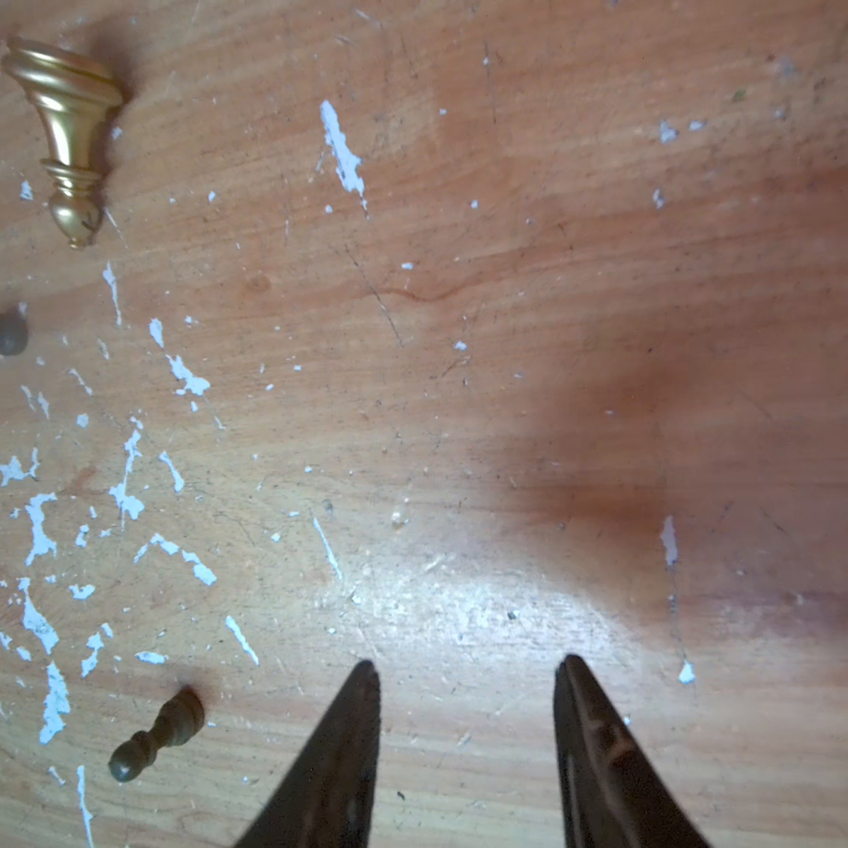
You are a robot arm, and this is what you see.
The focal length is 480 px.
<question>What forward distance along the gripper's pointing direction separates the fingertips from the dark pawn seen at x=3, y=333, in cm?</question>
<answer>11.5</answer>
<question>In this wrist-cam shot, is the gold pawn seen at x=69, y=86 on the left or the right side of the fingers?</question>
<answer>left</answer>
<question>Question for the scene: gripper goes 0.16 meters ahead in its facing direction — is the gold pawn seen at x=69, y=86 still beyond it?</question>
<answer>No.</answer>
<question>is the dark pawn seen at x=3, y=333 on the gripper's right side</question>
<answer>No.</answer>
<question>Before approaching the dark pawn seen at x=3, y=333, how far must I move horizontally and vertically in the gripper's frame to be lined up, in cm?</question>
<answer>18.4 left, 3.1 up</answer>
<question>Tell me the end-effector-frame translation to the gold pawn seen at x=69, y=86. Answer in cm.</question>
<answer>12.5 left, 10.6 up, 10.9 forward</answer>
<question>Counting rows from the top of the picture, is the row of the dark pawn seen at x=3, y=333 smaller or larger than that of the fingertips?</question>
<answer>Smaller.</answer>
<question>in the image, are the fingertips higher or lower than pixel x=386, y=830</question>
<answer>Higher.</answer>
